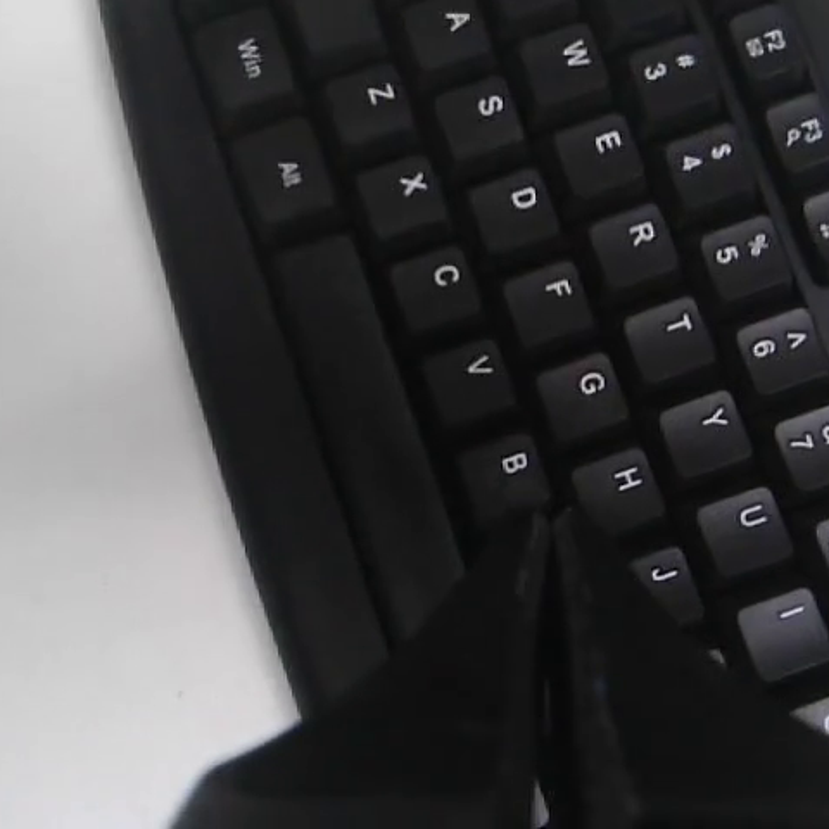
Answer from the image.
How far should the hand move laterally to line up with the keyboard @ (508, 258)? Answer in inches. Digits only. Positive means left. Answer: 0.3
To have my jaws aim straight at the keyboard @ (508, 258), which way in my camera view: up or down? Answer: up
What's the camera's distance to the keyboard @ (508, 258)? Answer in inches. Digits only. Answer: 6.5
